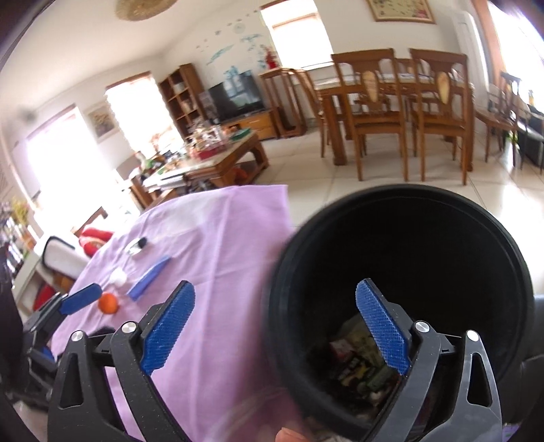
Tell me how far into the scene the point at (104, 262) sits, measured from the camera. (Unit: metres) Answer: 0.395 metres.
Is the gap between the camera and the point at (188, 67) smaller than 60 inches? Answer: No.
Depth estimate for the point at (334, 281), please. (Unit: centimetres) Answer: 28.4 centimetres.
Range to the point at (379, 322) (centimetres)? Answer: 7.8 centimetres.
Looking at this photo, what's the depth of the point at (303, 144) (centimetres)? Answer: 259.7 centimetres.
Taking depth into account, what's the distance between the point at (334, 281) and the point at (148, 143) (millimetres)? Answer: 4231 millimetres.
